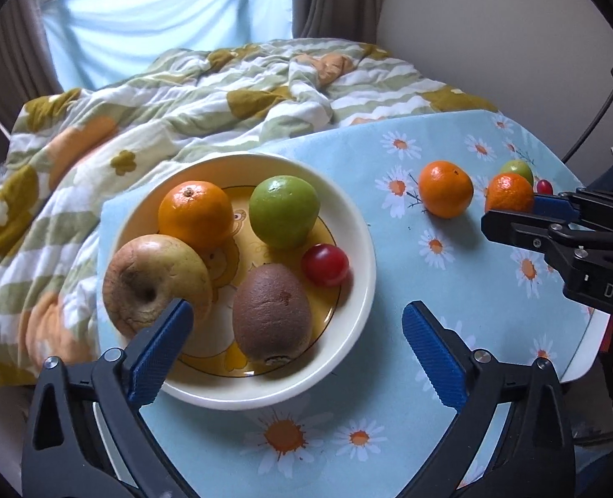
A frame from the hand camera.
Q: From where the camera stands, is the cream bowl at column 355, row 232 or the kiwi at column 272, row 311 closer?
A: the kiwi
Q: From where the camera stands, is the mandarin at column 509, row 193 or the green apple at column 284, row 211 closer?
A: the mandarin
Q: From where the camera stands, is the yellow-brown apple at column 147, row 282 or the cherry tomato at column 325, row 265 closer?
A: the yellow-brown apple
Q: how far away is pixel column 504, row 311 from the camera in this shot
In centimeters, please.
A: 18.5 centimeters
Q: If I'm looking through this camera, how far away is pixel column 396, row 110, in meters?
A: 0.574 meters
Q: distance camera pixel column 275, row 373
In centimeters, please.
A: 15.1 centimeters
